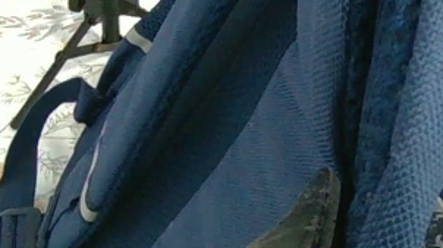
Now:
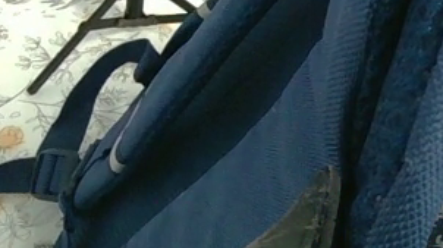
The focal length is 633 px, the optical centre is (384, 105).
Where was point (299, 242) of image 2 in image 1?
on the gripper
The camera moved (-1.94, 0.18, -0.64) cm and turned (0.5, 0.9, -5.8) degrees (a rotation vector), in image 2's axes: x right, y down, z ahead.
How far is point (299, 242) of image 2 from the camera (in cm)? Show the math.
Match in image 1: it moves with the camera, so can't triangulate
Depth by eye ≈ 9.5 cm
